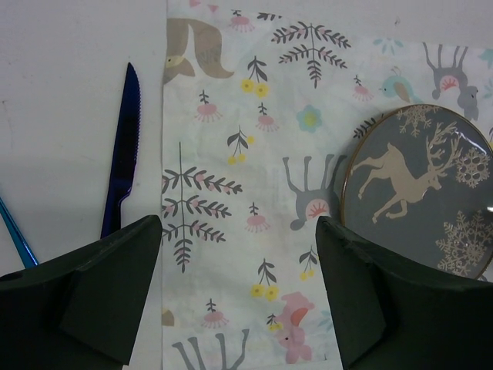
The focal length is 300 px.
(1) how far to the thin light blue handle at x=26, y=254 from the fingertips
Solution: 20.5 cm
(2) How far forward until the jaws are level with the knife at x=125, y=149?
Solution: 11.1 cm
(3) Is the gripper currently to the right of the knife at x=125, y=149, so that it must move left?
Solution: yes
